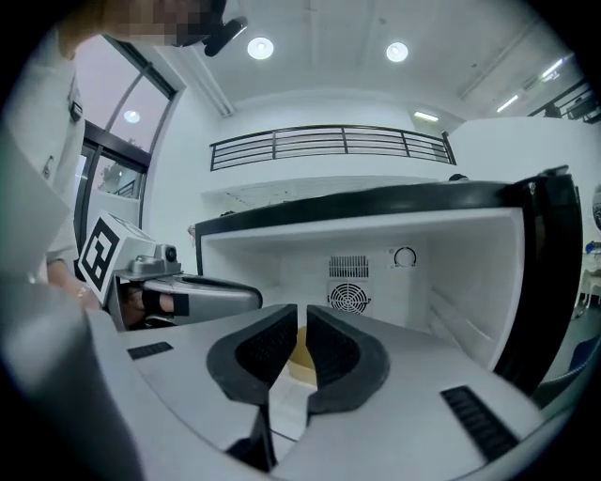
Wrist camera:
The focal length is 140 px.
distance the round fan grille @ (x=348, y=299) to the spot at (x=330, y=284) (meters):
0.05
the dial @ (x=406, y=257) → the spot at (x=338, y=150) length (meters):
3.07
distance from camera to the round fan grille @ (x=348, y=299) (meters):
0.29
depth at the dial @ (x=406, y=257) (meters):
0.25
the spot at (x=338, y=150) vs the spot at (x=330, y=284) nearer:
spot at (x=330, y=284)
